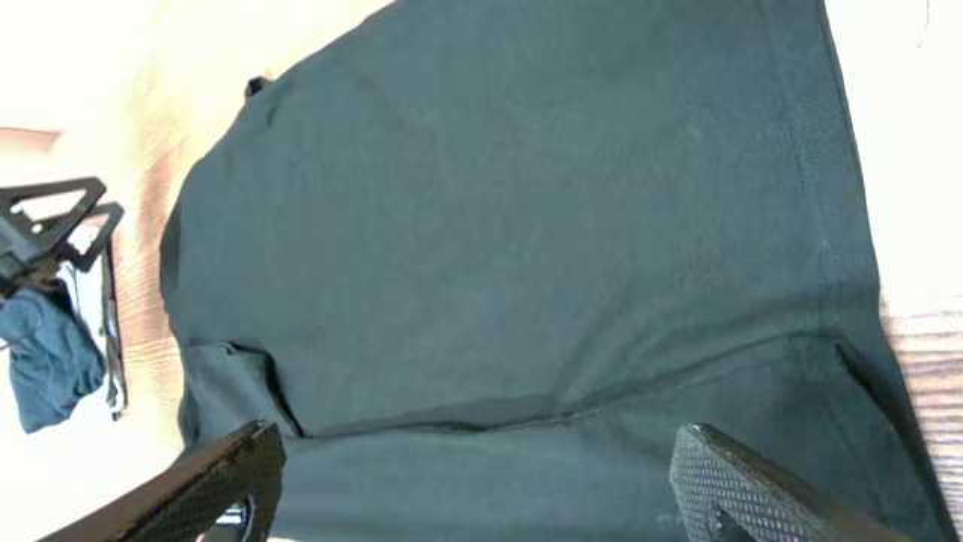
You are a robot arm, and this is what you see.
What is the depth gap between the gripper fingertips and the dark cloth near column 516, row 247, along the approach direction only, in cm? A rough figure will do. ~19 cm
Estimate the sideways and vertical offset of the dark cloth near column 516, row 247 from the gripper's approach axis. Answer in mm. 21 mm right, 33 mm down
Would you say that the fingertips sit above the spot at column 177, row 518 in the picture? yes
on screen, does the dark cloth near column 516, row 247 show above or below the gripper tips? above
